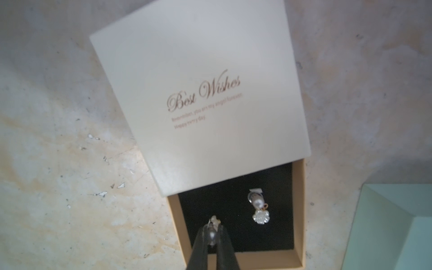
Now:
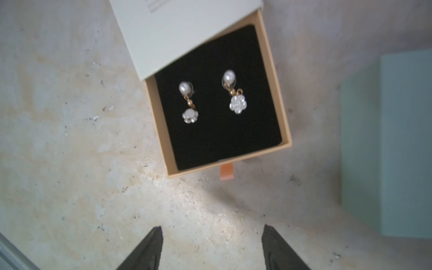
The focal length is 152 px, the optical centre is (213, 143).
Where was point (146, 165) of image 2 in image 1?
[167, 238]
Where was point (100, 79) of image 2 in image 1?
[101, 154]
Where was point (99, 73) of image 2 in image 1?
[100, 149]
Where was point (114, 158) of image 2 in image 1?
[131, 231]
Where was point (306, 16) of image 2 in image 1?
[344, 118]
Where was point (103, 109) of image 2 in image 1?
[111, 186]
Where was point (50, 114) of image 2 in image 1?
[43, 185]
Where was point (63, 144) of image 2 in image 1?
[68, 216]
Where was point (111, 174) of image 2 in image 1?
[131, 243]
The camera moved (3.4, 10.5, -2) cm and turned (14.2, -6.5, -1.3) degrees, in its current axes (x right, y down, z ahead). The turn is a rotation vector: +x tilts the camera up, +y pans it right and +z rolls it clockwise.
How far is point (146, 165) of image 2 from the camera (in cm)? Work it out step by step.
Same point in image 1: (167, 238)
Lens distortion: small, but non-square pixels can throw off triangulation
Depth by eye ≈ 15.2 cm
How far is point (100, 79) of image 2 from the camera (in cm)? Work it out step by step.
Same point in image 1: (101, 154)
Lens distortion: small
Without the rotation = (101, 154) rotated by (-14.2, 6.5, 1.3) degrees = (121, 189)
Parallax in y = 189 − 79 = 110 px
Pixels from centre = 189 − 143 = 46 px
Depth = (focal length × move down − pixels from centre × move ahead) / parallax = (152 × 10.5 − 46 × (-2)) / 110 = (1596 − (-92)) / 110 = 1688 / 110 = 15.3 cm
